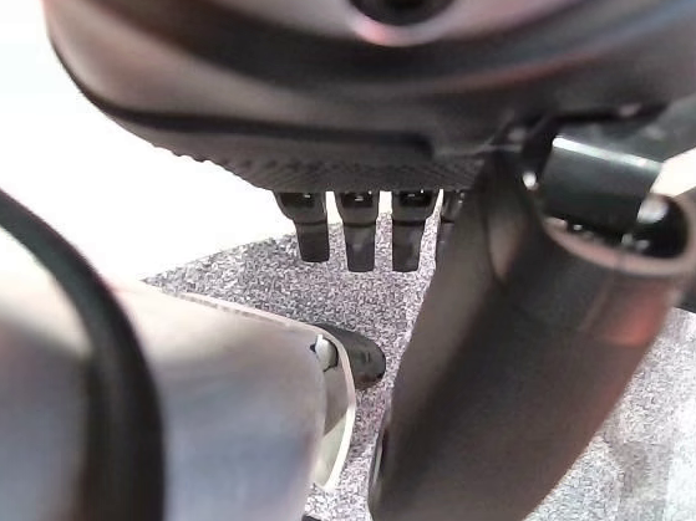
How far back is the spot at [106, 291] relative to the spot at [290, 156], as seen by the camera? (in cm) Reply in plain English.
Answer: The depth gap between the spot at [290, 156] and the farther spot at [106, 291] is 3.8cm.
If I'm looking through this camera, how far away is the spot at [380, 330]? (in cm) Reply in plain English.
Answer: Looking through the camera, the spot at [380, 330] is about 52.5cm away.
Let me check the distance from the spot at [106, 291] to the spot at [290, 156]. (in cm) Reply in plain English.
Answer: distance from the spot at [106, 291] to the spot at [290, 156] is roughly 7.2cm
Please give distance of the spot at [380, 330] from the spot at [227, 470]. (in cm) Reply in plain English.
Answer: The spot at [227, 470] lies at a distance from the spot at [380, 330] of about 42.8cm.
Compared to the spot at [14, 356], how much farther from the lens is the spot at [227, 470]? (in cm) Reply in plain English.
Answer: The spot at [227, 470] is farther from the camera than the spot at [14, 356] by 2.8cm.
